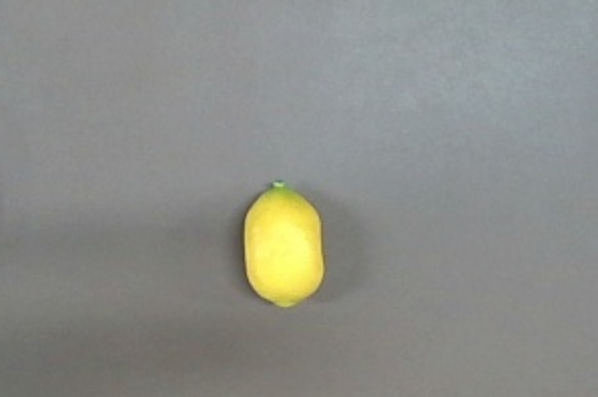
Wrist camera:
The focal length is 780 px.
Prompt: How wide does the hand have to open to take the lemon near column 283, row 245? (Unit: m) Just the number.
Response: 0.057

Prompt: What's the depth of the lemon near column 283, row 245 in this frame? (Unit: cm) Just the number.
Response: 54.2

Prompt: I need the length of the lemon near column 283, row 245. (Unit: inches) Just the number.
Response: 3.5

